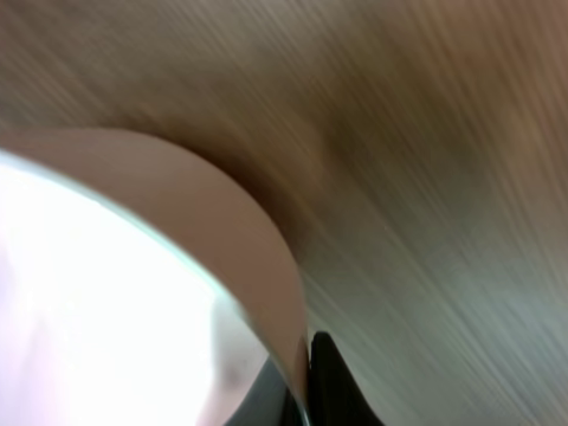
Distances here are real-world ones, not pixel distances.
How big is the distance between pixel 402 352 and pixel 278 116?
95 mm

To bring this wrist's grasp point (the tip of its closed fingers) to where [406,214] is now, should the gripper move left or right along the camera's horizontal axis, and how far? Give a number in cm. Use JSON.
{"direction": "right", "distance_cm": 3.1}

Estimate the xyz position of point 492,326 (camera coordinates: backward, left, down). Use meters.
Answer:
(-0.127, -0.072, 0.039)

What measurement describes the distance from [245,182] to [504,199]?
0.247 feet

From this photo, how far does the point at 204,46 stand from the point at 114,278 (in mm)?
69

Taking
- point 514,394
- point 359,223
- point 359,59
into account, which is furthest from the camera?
point 514,394

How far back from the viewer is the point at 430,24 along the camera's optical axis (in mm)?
89

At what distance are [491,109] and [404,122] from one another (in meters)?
0.022

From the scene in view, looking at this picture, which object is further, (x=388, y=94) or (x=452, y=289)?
(x=452, y=289)

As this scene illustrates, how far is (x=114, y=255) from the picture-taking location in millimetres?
110

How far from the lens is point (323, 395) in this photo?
63 mm

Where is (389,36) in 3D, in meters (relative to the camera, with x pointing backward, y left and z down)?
(-0.091, -0.026, -0.043)

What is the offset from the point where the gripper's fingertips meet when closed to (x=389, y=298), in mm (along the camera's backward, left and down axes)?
(-32, -30, -5)

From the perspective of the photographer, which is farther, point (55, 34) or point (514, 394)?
point (514, 394)

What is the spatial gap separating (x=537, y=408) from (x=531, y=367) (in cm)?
2.4

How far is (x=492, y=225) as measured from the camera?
0.361ft

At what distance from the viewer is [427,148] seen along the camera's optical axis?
10.2cm

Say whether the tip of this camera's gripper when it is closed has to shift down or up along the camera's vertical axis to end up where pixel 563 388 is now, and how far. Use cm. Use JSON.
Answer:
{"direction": "down", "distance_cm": 3.2}

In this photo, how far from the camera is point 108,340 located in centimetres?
12.1

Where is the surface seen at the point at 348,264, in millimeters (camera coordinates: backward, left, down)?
(-123, -21, 17)

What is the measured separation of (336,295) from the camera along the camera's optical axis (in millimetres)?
129

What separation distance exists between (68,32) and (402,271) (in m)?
0.116

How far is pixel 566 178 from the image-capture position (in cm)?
10.1

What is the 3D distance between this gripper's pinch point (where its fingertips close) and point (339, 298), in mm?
38

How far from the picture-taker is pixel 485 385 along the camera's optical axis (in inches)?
5.52

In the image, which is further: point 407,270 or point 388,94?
point 407,270

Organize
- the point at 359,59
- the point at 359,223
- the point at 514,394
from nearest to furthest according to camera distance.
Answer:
the point at 359,59
the point at 359,223
the point at 514,394
